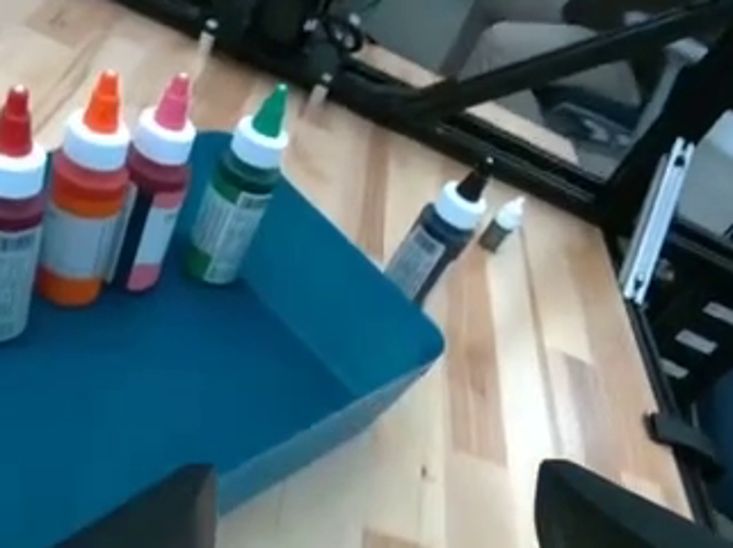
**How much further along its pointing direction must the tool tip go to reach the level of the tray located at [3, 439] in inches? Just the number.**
7.5

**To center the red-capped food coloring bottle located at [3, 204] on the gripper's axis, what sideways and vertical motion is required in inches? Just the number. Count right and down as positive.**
(-5.3, -0.7)

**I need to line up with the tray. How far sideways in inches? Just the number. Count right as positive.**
-5.7

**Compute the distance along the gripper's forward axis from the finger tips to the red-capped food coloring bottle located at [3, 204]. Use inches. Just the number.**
7.9

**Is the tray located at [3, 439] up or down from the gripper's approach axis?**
down

